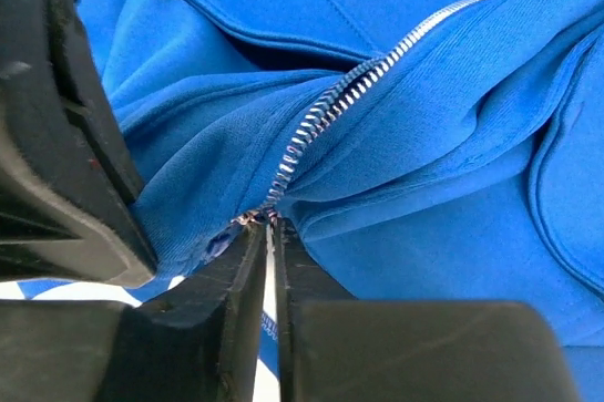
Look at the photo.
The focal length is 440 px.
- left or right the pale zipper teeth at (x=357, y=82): right
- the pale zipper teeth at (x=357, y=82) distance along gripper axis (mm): 22
